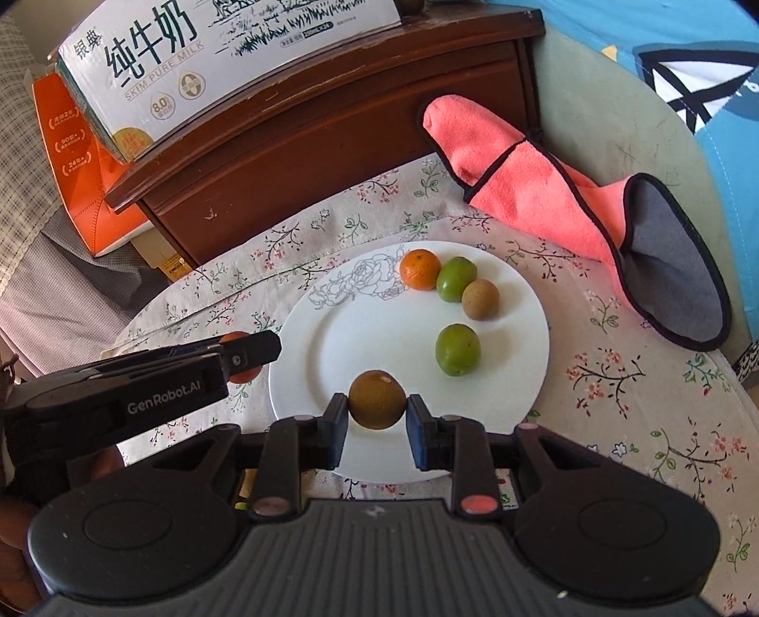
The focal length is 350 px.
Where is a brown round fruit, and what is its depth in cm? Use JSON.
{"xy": [377, 400], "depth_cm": 13.8}
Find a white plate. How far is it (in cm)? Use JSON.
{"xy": [532, 303], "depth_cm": 23.3}
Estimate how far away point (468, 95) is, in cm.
29.9
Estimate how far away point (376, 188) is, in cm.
33.7
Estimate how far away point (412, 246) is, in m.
0.307
